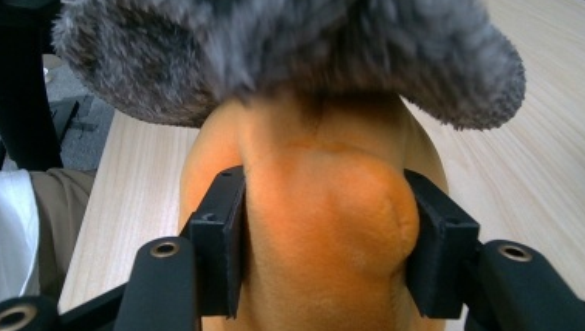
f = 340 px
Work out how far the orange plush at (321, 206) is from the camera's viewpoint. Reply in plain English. The camera's distance to the orange plush at (321, 206) comes out to 7.5cm.
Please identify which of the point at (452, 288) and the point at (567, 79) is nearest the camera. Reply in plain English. Out of the point at (452, 288) and the point at (567, 79), closest to the camera is the point at (452, 288).
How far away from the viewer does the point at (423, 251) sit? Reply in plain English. The distance between the lens and the point at (423, 251) is 7.8cm.
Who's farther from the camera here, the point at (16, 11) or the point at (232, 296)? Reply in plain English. Measured from the camera, the farther of the point at (16, 11) and the point at (232, 296) is the point at (16, 11).
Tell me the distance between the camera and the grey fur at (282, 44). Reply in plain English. From where the picture was taken, the grey fur at (282, 44) is about 6.6cm away.
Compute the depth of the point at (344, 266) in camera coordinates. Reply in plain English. The point at (344, 266) has a depth from the camera of 7.4cm.
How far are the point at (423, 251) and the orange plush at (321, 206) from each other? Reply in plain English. The segment joining the point at (423, 251) and the orange plush at (321, 206) has a length of 2.6cm.
